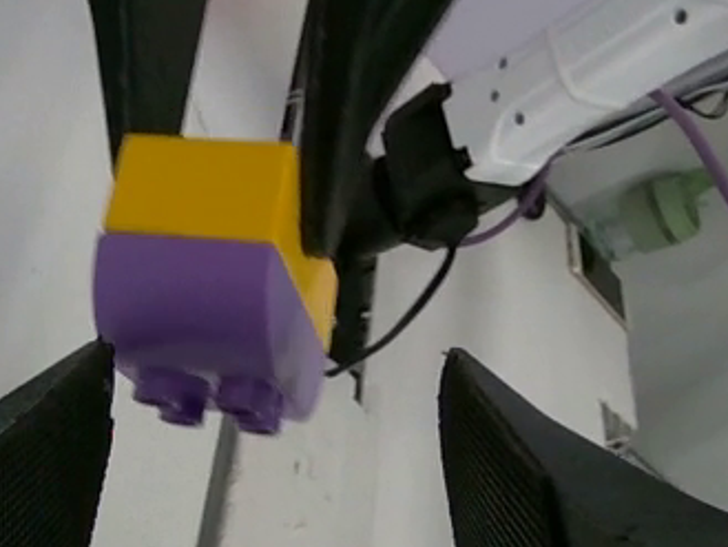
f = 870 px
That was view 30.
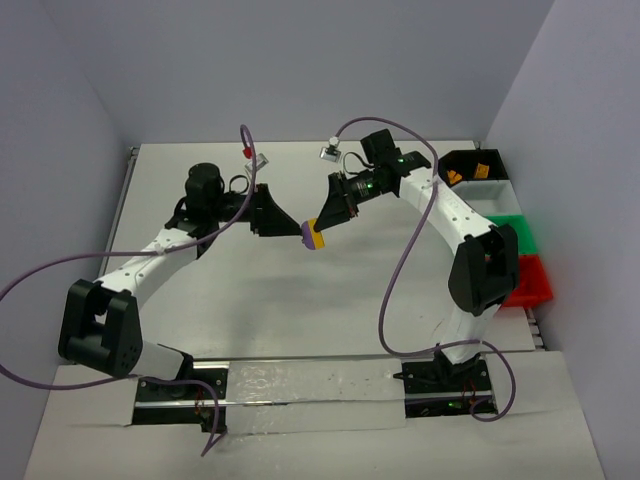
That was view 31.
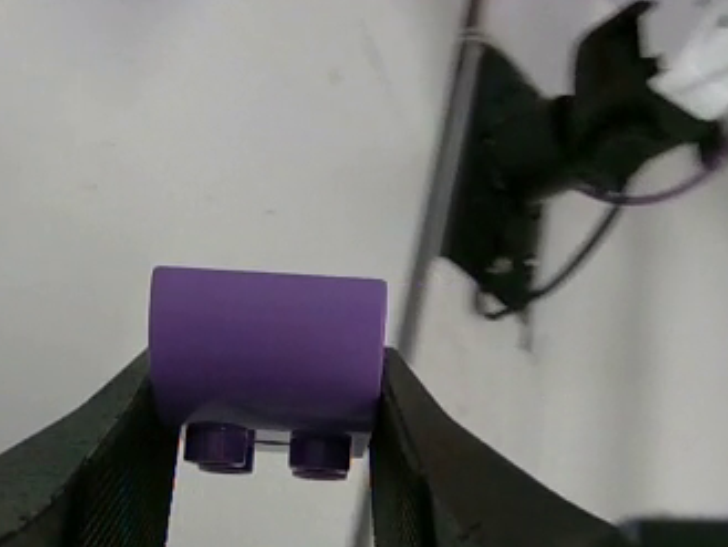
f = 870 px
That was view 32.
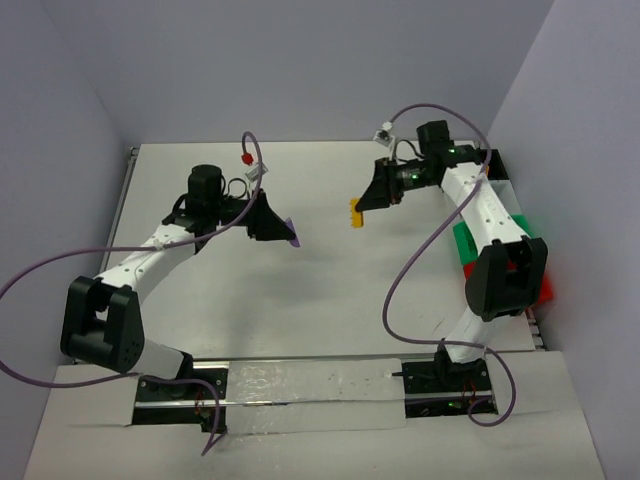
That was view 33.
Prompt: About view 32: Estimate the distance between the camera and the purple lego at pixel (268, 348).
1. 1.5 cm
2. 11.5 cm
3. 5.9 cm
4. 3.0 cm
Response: 2

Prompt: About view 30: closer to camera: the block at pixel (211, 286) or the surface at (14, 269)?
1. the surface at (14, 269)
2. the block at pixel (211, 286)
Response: 2

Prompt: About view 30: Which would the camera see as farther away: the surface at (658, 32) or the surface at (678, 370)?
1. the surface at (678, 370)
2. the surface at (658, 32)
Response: 1

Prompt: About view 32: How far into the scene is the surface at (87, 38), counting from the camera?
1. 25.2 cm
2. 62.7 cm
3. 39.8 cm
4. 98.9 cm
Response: 3

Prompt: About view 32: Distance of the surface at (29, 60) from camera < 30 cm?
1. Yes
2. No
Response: 2

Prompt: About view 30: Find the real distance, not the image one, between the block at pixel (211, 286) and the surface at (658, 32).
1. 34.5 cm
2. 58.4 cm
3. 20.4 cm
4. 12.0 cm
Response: 1

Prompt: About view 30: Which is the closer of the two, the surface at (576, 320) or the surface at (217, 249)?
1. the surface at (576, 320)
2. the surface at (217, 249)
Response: 2

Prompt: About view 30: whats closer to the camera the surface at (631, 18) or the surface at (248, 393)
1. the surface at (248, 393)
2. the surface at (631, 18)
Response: 1

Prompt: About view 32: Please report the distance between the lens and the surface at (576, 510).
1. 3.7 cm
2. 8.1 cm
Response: 2

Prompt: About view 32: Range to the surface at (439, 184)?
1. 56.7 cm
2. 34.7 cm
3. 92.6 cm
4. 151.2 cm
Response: 1

